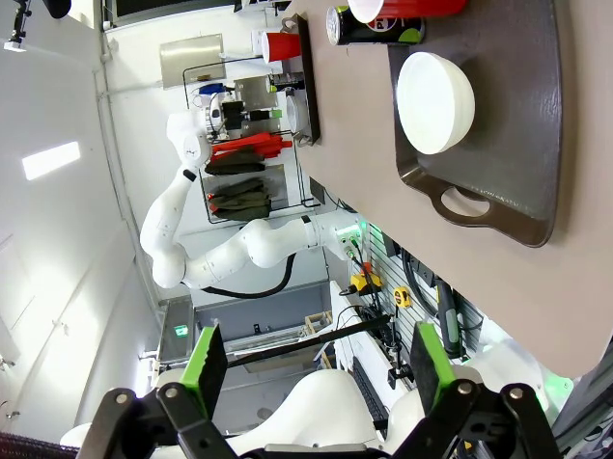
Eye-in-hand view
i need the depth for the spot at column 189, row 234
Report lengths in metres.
about 4.414 metres
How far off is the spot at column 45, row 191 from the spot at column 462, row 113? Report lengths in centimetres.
about 277.5 centimetres
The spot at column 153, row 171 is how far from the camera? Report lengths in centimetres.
about 406.2 centimetres
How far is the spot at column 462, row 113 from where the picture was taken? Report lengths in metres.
about 0.301 metres
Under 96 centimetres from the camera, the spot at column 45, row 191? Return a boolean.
false
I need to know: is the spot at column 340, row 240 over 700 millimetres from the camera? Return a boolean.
true
